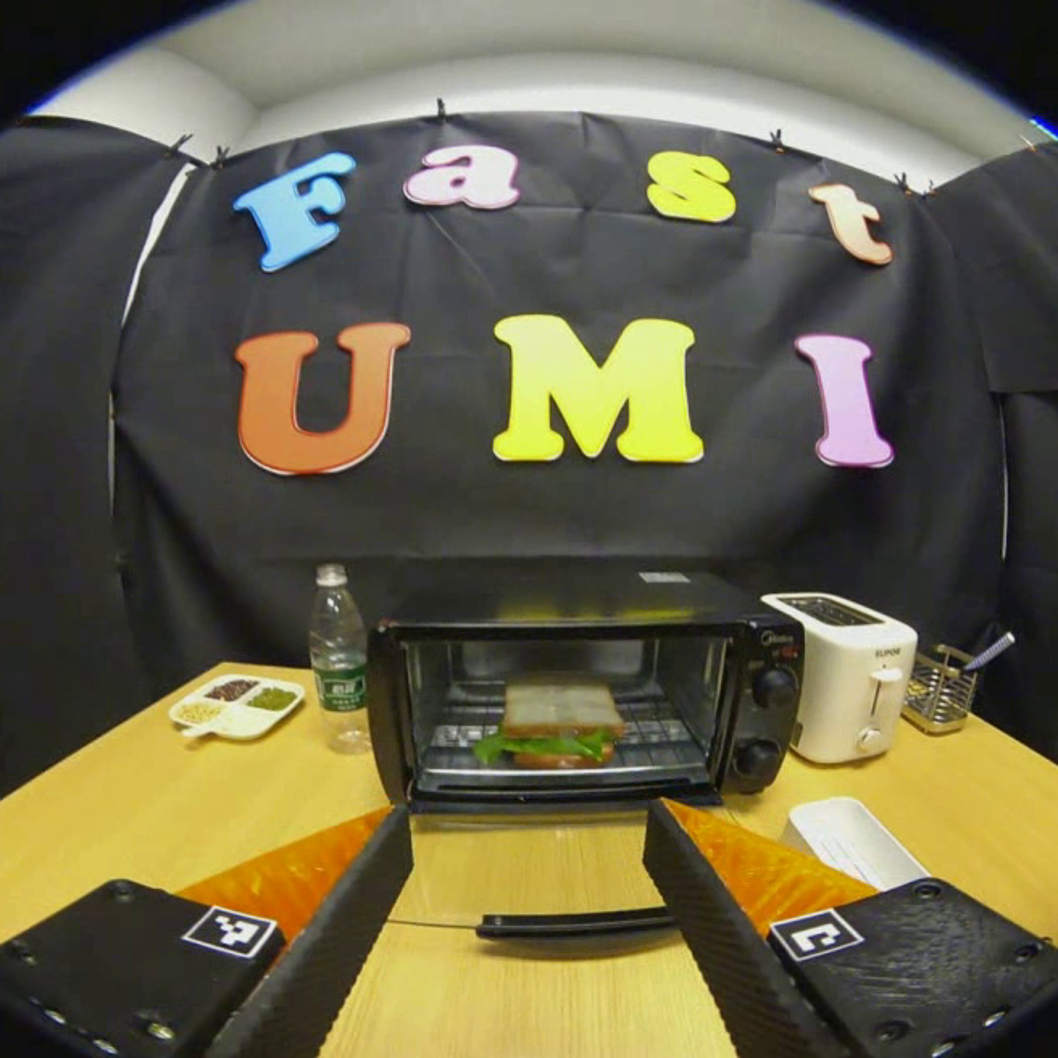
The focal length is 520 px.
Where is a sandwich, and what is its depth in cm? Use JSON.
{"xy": [563, 723], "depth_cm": 39.2}
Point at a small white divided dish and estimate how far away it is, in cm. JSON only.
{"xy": [204, 715], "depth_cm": 48.6}
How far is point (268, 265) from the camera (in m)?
0.667
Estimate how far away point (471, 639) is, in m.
0.348
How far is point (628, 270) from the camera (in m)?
0.745
